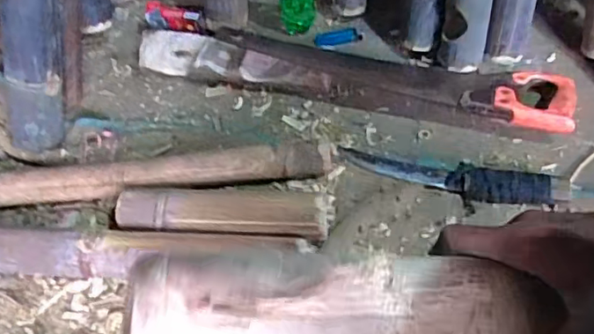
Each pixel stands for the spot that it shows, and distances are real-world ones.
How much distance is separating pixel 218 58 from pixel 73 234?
1.126ft

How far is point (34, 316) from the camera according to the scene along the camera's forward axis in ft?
2.221

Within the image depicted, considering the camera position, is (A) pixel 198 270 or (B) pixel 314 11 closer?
(A) pixel 198 270

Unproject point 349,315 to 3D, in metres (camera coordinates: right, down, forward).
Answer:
(0.028, 0.078, 0.305)

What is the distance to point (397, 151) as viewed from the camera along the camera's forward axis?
77.7 cm

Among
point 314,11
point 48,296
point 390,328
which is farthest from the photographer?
point 314,11

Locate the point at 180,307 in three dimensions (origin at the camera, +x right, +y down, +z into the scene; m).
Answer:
(-0.056, 0.068, 0.278)

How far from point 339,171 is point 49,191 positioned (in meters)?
0.379

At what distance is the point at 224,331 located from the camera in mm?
282

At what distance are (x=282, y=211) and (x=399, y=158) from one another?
0.197 m

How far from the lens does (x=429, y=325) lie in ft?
1.046

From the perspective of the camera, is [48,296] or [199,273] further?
[48,296]

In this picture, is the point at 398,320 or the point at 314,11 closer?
the point at 398,320

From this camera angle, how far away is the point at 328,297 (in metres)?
0.304

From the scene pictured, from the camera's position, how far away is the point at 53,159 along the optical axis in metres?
0.784

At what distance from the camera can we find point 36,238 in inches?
26.25

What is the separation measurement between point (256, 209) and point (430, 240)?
0.711ft

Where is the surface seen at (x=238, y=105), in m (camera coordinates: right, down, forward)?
(-0.089, -0.093, 0.850)

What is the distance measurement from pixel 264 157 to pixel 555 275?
436mm

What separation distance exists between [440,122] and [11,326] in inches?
23.78

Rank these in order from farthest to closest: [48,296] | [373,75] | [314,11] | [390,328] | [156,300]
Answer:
[314,11], [373,75], [48,296], [390,328], [156,300]

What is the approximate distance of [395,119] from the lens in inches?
31.89

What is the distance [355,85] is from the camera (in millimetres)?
820
